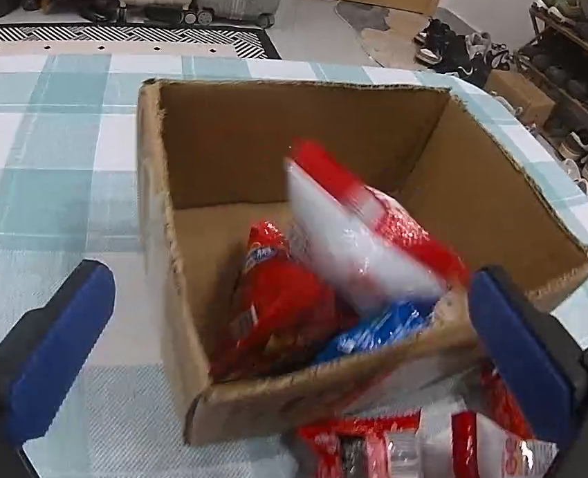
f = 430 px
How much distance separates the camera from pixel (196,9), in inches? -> 70.9 inches.
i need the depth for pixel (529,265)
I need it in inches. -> 10.9 inches.
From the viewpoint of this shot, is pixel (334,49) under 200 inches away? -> Yes.
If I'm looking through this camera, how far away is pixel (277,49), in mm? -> 1782 millimeters.
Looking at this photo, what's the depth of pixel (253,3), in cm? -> 180.8 centimeters.
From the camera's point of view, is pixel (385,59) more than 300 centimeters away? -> No.
